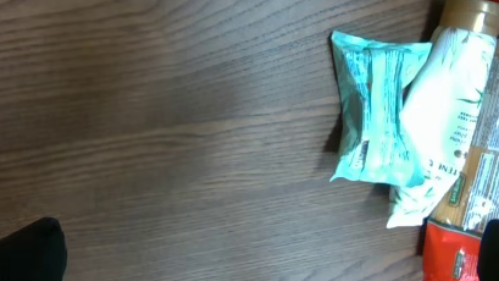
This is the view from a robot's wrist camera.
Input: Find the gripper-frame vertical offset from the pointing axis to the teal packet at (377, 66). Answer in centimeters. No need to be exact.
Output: Move the gripper 5 centimeters down.
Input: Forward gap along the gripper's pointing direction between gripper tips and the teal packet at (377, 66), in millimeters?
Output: 233 millimeters in the pointing direction.
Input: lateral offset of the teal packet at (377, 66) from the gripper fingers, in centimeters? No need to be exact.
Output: Should be 9 centimeters right.
